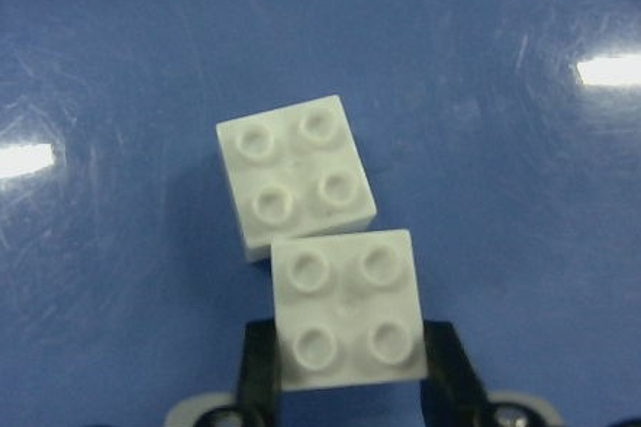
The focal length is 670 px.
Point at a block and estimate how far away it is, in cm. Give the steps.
Pixel: (347, 301)
Endpoints: (341, 236), (354, 383)
Size in the image = sqrt((354 - 341)^2 + (383 - 236)^2) = 148 px
Actual size: about 3.1 cm
Depth = focal length * actual size / size in the image = 670 * 3.1 / 148 = 14.0 cm
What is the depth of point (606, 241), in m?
0.178
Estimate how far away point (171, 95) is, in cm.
18.6
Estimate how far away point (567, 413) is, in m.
0.161
